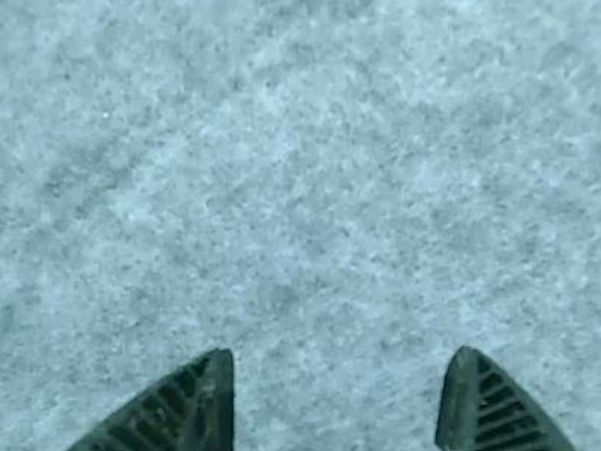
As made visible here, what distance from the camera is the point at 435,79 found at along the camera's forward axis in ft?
0.451

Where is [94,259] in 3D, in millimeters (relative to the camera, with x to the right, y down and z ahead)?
(-44, 7, 142)

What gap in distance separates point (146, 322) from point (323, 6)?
75 mm

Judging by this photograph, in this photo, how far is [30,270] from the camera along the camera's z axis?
143mm

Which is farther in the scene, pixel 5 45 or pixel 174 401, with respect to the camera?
pixel 5 45

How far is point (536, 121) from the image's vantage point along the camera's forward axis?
0.135 m

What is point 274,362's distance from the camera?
135 millimetres

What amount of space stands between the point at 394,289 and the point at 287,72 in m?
0.050

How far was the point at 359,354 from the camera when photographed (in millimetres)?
134

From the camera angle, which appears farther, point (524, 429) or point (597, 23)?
point (597, 23)

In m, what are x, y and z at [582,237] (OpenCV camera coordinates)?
(0.055, 0.002, 0.132)

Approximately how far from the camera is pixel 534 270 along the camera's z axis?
13.2 cm

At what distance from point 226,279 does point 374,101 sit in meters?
0.047

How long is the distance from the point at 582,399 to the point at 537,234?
0.108 feet

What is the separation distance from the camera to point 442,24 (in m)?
0.139

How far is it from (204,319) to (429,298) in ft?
0.151

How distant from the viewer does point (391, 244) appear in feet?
0.444

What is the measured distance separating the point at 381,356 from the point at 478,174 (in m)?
0.041

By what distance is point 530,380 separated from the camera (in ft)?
0.430

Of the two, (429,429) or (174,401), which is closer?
(174,401)

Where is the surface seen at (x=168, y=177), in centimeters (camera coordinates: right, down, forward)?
(-2.8, -1.0, 14.2)
